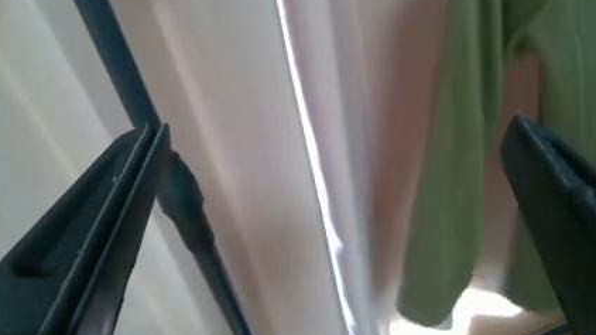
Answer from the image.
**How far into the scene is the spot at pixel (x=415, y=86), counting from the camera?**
I'd estimate 0.58 meters.

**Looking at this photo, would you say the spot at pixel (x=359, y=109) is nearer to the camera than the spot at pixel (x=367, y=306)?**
yep

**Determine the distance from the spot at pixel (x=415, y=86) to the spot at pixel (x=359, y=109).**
Roughly 0.08 meters in a straight line.

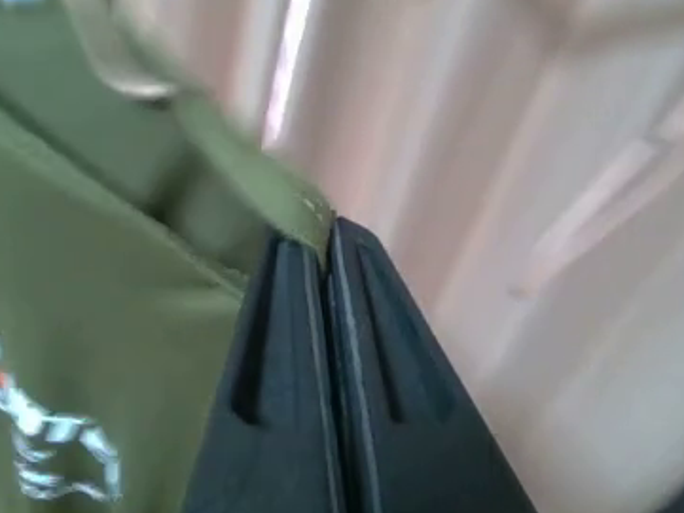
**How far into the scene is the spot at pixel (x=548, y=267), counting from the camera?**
I'd estimate 0.70 meters.

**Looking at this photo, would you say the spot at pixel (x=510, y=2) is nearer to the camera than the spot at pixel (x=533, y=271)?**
yep

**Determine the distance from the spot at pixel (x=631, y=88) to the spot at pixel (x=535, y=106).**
Roughly 0.08 meters in a straight line.

